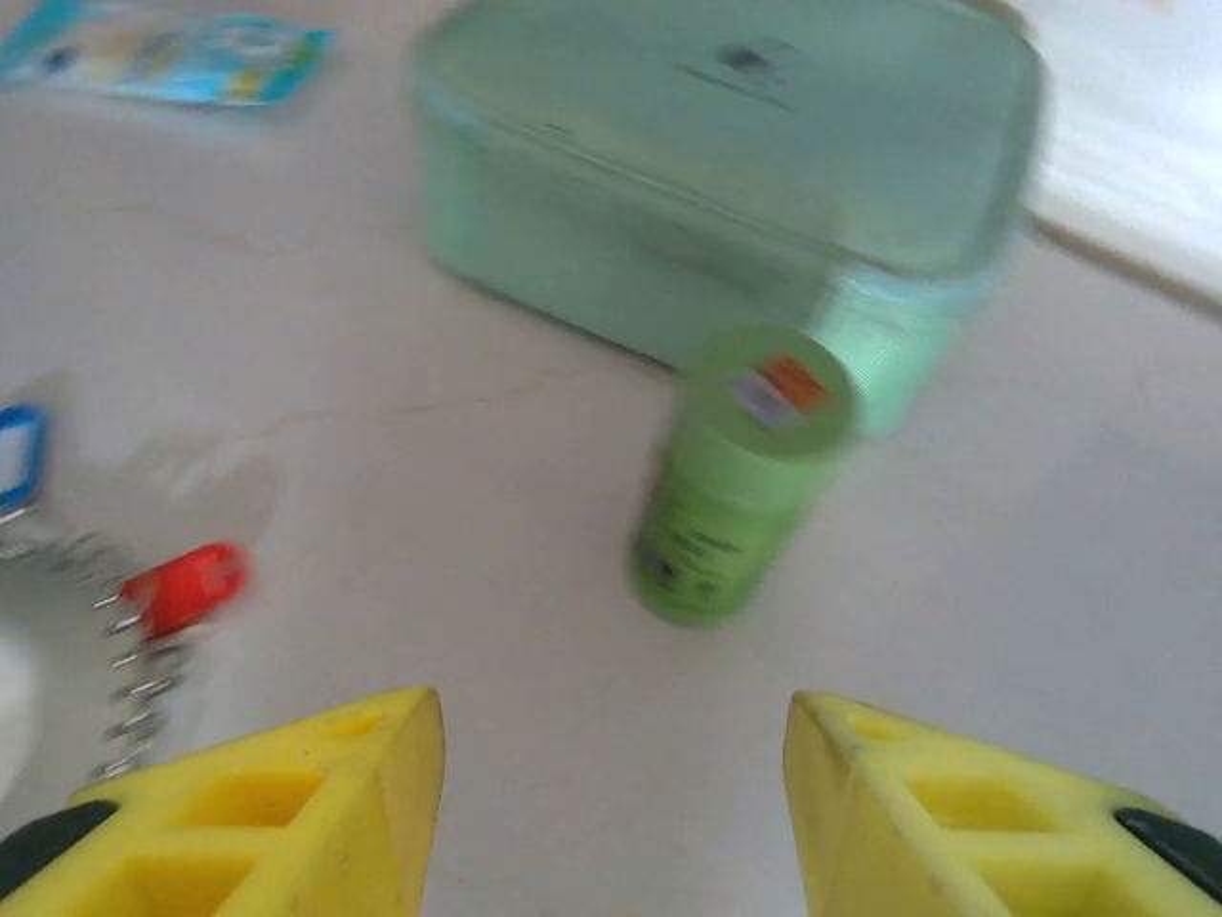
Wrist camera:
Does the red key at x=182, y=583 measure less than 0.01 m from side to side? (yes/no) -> no
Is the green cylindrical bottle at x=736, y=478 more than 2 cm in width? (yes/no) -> yes
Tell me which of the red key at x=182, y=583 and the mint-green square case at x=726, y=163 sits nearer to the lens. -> the red key
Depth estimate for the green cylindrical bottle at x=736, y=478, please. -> around 19.7 cm
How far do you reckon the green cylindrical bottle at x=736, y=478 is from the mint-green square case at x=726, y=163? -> around 14.8 cm
